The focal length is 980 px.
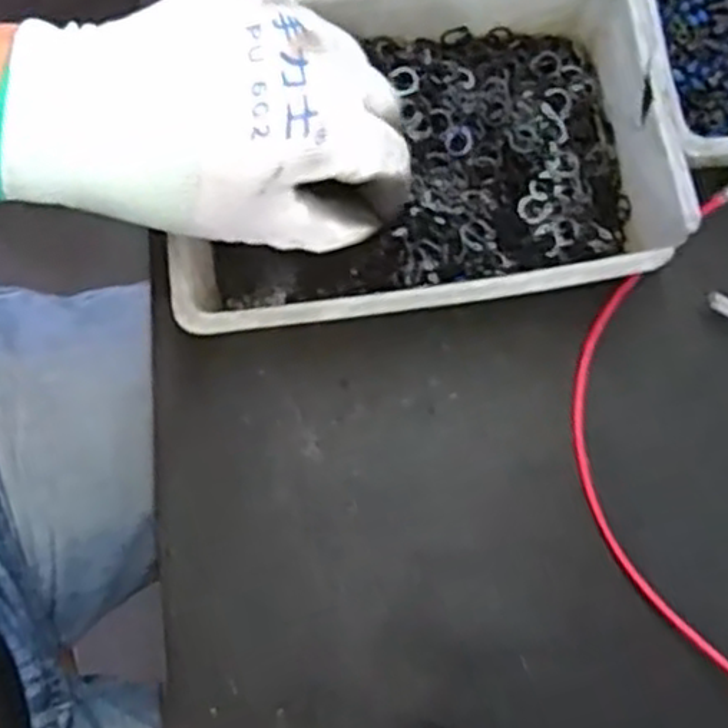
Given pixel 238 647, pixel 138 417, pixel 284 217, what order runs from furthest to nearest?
1. pixel 138 417
2. pixel 238 647
3. pixel 284 217

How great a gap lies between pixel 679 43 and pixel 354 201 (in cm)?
18.2

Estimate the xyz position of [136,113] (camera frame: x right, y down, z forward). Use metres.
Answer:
(-0.077, -0.085, 0.320)

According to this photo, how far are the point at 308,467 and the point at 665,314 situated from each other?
0.167m

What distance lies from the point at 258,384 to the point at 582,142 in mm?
177

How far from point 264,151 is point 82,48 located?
0.079m

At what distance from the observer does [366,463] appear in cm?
41.2

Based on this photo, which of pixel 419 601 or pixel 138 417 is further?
pixel 138 417

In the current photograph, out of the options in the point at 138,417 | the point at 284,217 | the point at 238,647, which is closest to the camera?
the point at 284,217

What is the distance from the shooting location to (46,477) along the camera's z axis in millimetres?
536

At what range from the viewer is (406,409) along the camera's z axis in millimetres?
415

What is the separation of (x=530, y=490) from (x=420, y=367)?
6.8cm

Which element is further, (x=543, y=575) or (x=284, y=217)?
(x=543, y=575)

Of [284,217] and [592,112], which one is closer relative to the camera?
[284,217]

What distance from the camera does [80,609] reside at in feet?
1.939

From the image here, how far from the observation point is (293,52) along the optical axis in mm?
321

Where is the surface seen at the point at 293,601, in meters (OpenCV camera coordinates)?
(-0.029, 0.094, 0.403)

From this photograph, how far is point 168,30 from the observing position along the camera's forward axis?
330 mm

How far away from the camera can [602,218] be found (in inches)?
16.67

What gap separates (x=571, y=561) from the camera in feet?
1.353

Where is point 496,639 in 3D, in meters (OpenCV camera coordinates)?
(0.051, 0.107, 0.400)

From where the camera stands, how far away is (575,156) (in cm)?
42.6

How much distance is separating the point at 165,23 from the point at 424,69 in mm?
136
